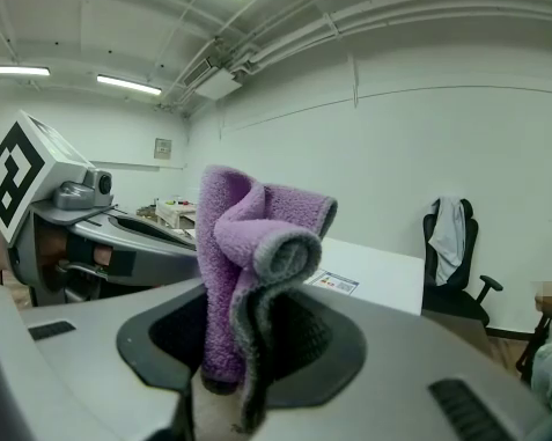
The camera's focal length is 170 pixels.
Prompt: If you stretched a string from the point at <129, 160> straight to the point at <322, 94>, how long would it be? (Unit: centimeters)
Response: I'd say 418.1 cm.

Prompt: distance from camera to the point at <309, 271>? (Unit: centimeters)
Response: I'd estimate 8.5 cm.

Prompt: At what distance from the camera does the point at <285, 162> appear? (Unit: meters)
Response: Depth: 2.238 m.

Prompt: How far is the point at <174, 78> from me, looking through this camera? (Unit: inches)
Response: Maybe 97.7 in.

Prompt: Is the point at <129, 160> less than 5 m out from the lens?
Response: Yes

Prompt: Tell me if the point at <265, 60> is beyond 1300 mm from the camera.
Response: Yes

